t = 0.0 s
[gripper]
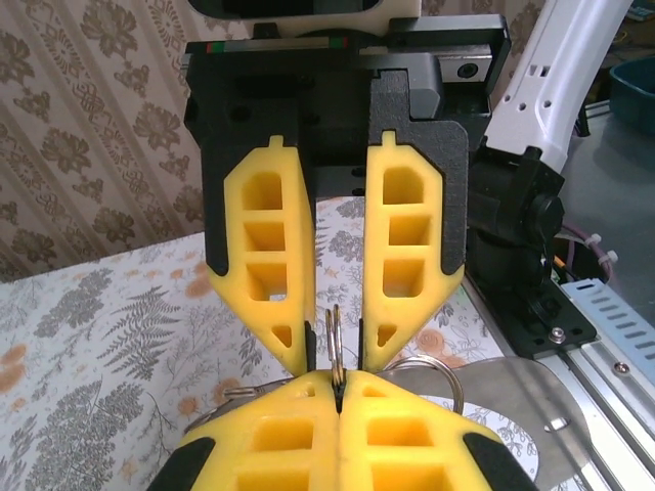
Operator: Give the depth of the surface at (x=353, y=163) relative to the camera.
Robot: 5.7 inches
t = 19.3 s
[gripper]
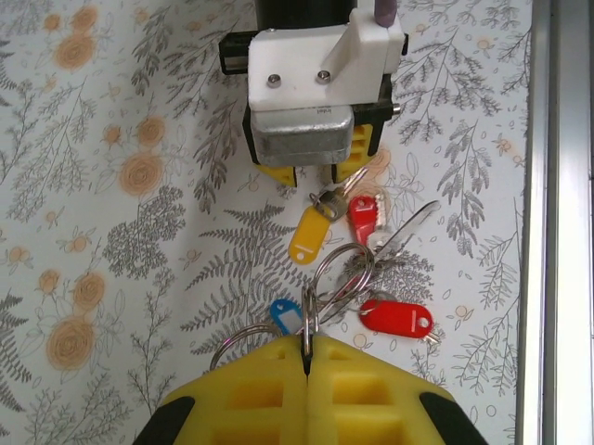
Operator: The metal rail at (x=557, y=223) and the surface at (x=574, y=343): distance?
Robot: 3.2 inches
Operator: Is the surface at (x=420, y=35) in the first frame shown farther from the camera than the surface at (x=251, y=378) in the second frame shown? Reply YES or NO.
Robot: YES
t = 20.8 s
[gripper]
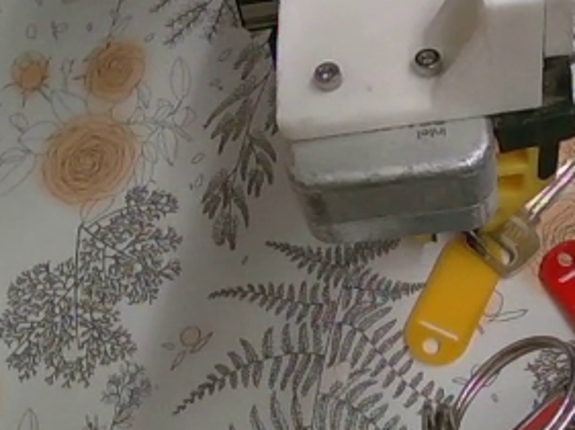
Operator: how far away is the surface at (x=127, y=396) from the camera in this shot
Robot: 11.5 inches
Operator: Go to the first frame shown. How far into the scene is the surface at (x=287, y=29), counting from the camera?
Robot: 4.7 inches
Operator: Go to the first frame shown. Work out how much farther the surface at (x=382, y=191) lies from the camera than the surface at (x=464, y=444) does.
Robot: 1.7 inches
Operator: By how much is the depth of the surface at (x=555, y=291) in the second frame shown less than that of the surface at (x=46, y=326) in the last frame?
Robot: 2.8 inches
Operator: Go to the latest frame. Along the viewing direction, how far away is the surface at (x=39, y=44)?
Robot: 14.7 inches
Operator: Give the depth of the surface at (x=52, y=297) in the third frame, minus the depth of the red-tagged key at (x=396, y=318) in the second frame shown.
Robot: 3.0 inches
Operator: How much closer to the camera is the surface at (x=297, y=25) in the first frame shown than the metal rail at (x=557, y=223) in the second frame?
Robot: 5.4 inches
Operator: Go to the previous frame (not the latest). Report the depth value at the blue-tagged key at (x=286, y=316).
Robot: 10.1 inches
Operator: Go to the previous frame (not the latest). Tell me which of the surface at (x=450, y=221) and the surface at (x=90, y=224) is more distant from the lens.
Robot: the surface at (x=90, y=224)
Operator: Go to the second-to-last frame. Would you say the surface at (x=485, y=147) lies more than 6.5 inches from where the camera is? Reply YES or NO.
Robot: YES
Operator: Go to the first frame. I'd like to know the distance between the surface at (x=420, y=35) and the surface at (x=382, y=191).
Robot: 2.0 inches
